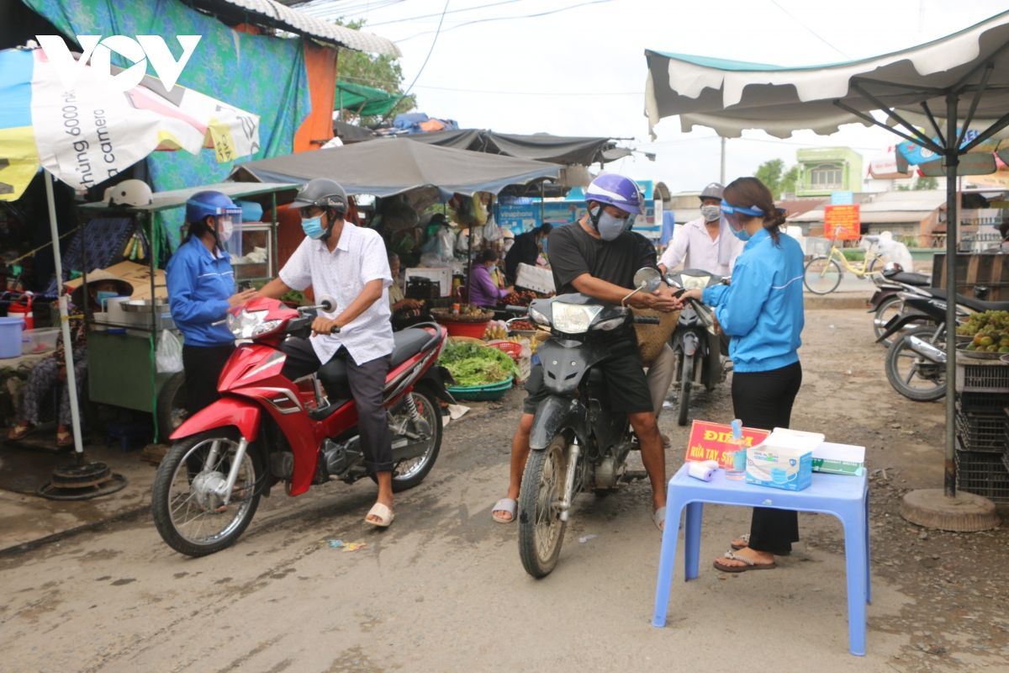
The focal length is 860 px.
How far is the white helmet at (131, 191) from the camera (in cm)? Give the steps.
Edge pixels: (104, 190), (153, 194)
Real size ≈ 35.8 cm
Size in the image = √((153 - 104)² + (194 - 190)²) = 49 px
Depth = focal length · real size / size in the image = 860 · 35.8 / 49 = 628.3 cm
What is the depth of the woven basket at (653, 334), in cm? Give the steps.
Edge pixels: (648, 309), (648, 366)
Real size ≈ 33.7 cm
Size in the image = 366 - 309 = 57 px
Depth = focal length · real size / size in the image = 860 · 33.7 / 57 = 508.5 cm
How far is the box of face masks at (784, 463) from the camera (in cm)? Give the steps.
Edge pixels: (745, 479), (823, 435)
Real size ≈ 35.5 cm
Size in the image = √((823 - 745)² + (479 - 435)²) = 90 px
Depth = focal length · real size / size in the image = 860 · 35.5 / 90 = 339.2 cm
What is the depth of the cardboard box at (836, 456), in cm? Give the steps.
Edge pixels: (813, 454), (865, 462)
Real size ≈ 22.2 cm
Size in the image = √((865 - 813)² + (462 - 454)²) = 53 px
Depth = focal length · real size / size in the image = 860 · 22.2 / 53 = 360.2 cm
